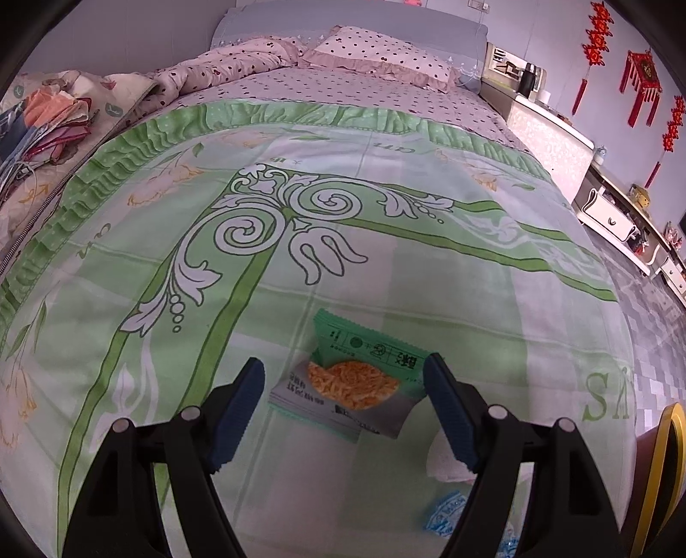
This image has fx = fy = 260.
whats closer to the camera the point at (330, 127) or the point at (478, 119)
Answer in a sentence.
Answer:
It's the point at (330, 127).
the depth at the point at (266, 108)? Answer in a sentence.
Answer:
I'd estimate 47.2 centimetres.
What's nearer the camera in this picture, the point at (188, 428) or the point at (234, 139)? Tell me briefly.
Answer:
Closer: the point at (188, 428)
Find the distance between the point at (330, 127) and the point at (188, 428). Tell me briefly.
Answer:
About 49.6 centimetres.
